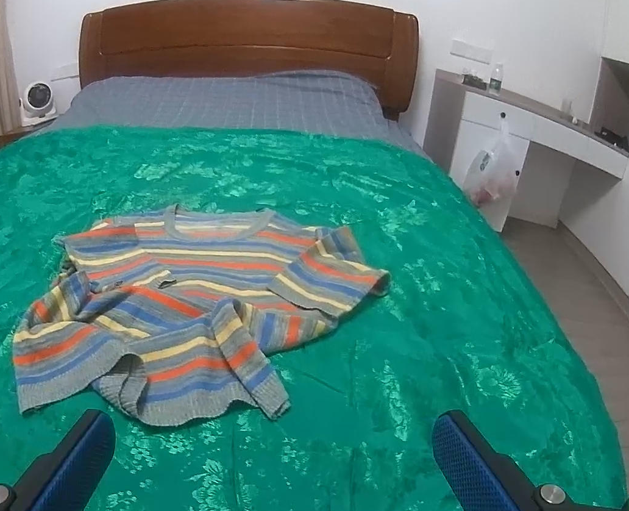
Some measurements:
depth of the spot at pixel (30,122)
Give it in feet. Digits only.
5.5

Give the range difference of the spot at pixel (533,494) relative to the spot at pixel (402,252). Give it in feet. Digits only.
-1.7

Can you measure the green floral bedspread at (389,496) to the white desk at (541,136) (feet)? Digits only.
6.3

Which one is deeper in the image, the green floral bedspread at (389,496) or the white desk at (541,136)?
white desk

